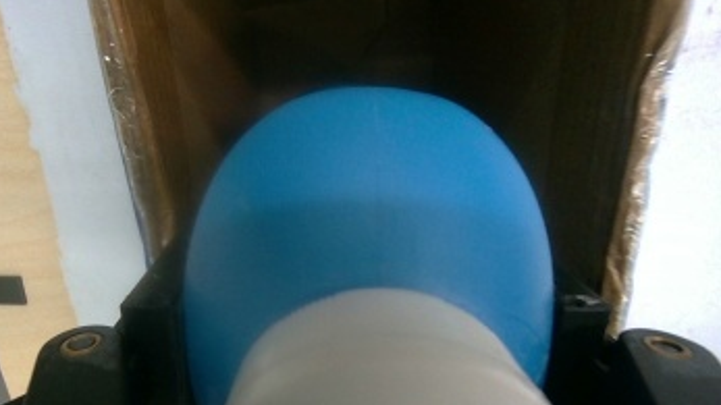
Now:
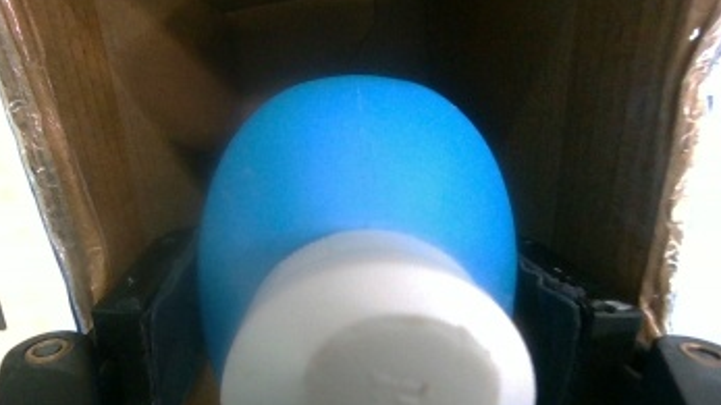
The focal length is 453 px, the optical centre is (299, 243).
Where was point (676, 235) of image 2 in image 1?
[635, 209]
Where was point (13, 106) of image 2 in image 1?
[114, 92]
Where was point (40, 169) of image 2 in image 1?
[131, 142]
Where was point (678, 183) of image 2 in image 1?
[636, 166]
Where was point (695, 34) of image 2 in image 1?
[650, 53]
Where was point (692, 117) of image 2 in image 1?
[649, 115]
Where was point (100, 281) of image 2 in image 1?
[168, 238]
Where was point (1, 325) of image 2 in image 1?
[22, 299]
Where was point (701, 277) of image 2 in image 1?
[681, 268]
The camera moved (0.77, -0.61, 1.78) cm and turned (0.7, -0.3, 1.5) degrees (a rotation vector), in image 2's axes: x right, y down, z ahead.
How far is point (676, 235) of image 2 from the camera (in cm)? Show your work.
In image 1: (635, 209)
Lens distortion: small
With the camera's turn undone = (635, 209) rotated by (-0.7, 0.3, -1.5) degrees = (637, 206)
Parallax in x = 637 − 676 = -39 px
Pixels from centre = 637 − 299 = 338 px
Depth = (focal length × move right − pixels from centre × move ahead) ÷ parallax = (453 × 0.77 − 338 × 1.78) ÷ (-39) = (348.81 − 601.64) ÷ (-39) = -252.83 ÷ (-39) = 6.5 cm
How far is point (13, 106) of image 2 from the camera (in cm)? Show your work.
In image 1: (114, 92)
Lens distortion: small
With the camera's turn undone = (114, 92) rotated by (-0.7, 0.3, -1.5) degrees = (114, 103)
Parallax in x = 114 − 13 = 101 px
Pixels from centre = 114 − 299 = -185 px
Depth = (focal length × move right − pixels from centre × move ahead) ÷ parallax = (453 × 0.77 − (-185) × 1.78) ÷ 101 = (348.81 − (-329.3)) ÷ 101 = 678.11 ÷ 101 = 6.7 cm
